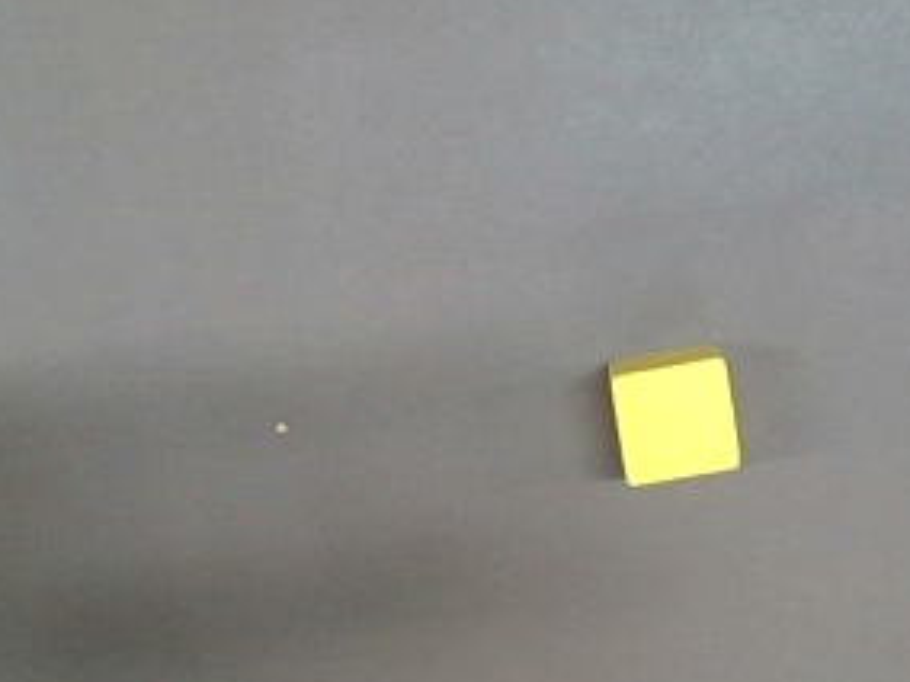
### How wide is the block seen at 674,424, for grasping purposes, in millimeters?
About 53 mm

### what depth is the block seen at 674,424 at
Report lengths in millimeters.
About 535 mm

